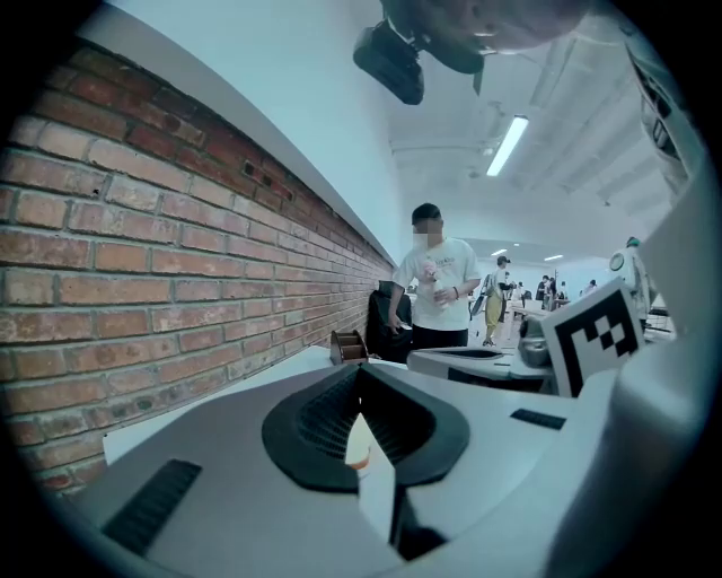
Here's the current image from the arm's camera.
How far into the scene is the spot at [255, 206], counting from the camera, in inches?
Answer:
About 16.4 in from the camera.
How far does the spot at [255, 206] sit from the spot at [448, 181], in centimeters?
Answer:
Somewhere around 337.8 cm.
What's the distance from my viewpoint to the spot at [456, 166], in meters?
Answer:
The depth is 2.142 m.
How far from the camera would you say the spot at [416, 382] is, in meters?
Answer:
Estimated at 0.083 m.
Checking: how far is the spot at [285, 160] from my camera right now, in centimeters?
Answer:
Depth: 42.0 cm.
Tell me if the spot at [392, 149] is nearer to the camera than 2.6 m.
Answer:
yes
